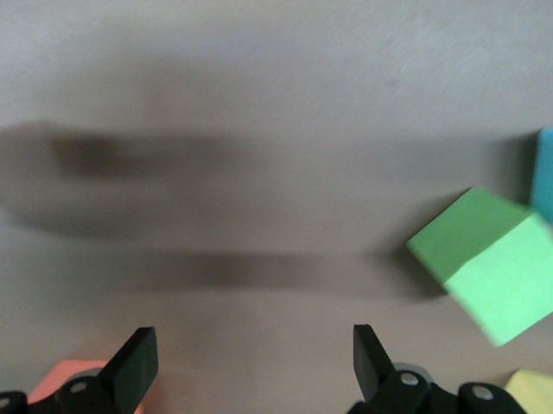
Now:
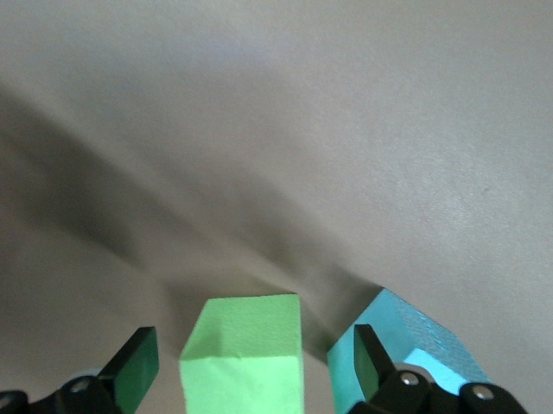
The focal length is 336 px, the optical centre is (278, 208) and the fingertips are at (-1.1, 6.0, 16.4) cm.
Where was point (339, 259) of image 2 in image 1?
[486, 135]
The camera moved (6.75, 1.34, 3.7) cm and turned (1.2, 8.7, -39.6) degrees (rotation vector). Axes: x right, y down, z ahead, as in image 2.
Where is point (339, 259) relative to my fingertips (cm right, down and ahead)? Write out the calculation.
Match in image 1: (486, 135)
Lens distortion: small
Corrected for the turn = (486, 135) rotated by (-1.2, -8.7, 39.6) degrees = (421, 268)
Disparity in x = 421 - 339 = 82 px
Pixels from centre = 421 - 278 = 143 px
Depth = (focal length * move right - pixels from centre * move ahead) / disparity = (336 * 6.75 - 143 * 3.7) / 82 = (2268 - 529.1) / 82 = 1738.9 / 82 = 21.2 cm
Right of the camera = (x - centre x) * depth / focal length = (339 - 278) * 21.2 / 336 = 3.8 cm
Down from the camera = (y - centre y) * depth / focal length = (259 - 208) * 21.2 / 336 = 3.2 cm
From the fingertips = (right, down, depth) - fingertips = (3.8, 3.2, 21.2) - (-1.1, 6.0, 16.4) = (4.9, -2.8, 4.8) cm
Between the fingers? no
